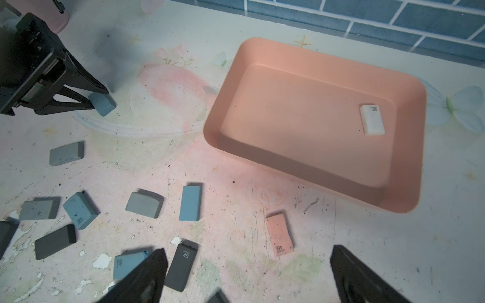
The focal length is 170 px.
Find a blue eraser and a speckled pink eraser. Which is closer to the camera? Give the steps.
Blue eraser: at (81, 211), depth ≈ 23.9 cm
Speckled pink eraser: at (280, 239), depth ≈ 21.7 cm
Comparison: 21.7 < 23.9
Closer to the camera: speckled pink eraser
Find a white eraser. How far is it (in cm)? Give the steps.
Position in the image: (372, 122)
Opposite edges: (369, 104), (375, 135)
Apparent size = √((375 - 369)² + (135 - 104)²) = 32 px
Actual size ≈ 4.7 cm
Depth = focal length × actual size / apparent size = 170 × 4.7 / 32 = 25.0 cm
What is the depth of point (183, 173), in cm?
25.9
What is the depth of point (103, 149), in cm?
27.7
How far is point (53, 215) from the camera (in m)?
0.246
